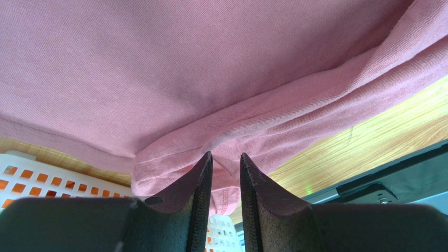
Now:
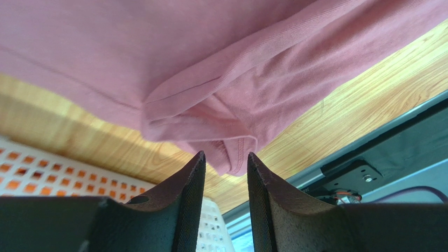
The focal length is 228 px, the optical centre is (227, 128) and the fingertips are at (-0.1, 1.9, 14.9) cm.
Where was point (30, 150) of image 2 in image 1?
[55, 169]
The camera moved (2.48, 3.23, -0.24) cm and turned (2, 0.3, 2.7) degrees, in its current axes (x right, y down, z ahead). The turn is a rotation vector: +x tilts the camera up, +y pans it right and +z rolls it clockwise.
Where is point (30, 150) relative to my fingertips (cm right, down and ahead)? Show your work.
In image 1: (55, 169)
Lens distortion: small
Corrected for the turn = (55, 169) rotated by (-2, -0.3, -2.7) degrees = (54, 186)
Parallax in y = 186 − 150 = 36 px
Pixels from centre = 186 − 128 = 58 px
Depth = (focal length × move down − pixels from centre × move ahead) ÷ parallax = (228 × 3.23 − 58 × (-0.24)) ÷ 36 = (736.44 − (-13.92)) ÷ 36 = 750.36 ÷ 36 = 20.8 cm
Right of the camera ≈ -18.2 cm
Down from the camera ≈ 2.1 cm
From the fingertips = (right, down, depth) − fingertips = (-18.2, 2.1, 20.8) − (-0.1, 1.9, 14.9) = (-18.1, 0.2, 5.9) cm
Between the fingers? no
